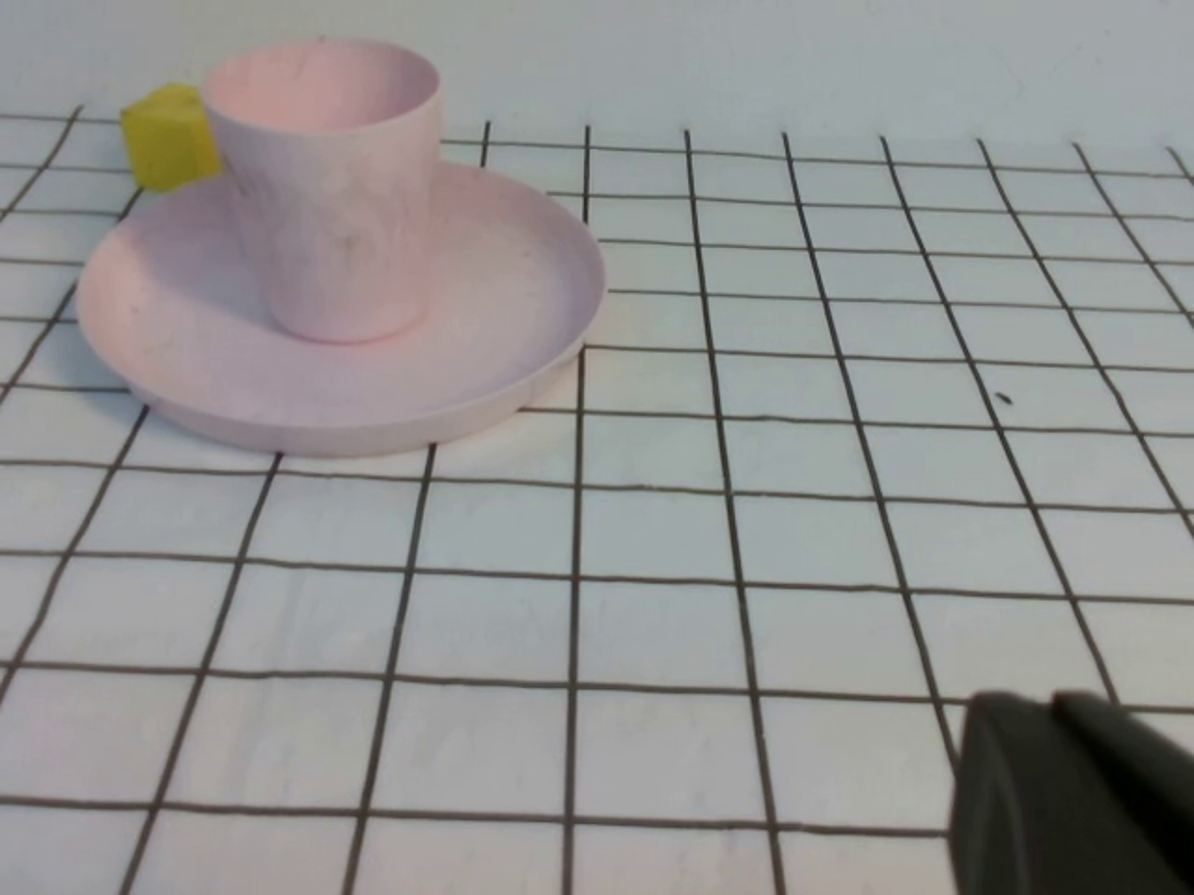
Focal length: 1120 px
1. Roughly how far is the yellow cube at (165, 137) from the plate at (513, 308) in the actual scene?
About 178 mm.
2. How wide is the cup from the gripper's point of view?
About 64 mm.
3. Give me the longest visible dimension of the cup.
About 108 mm.
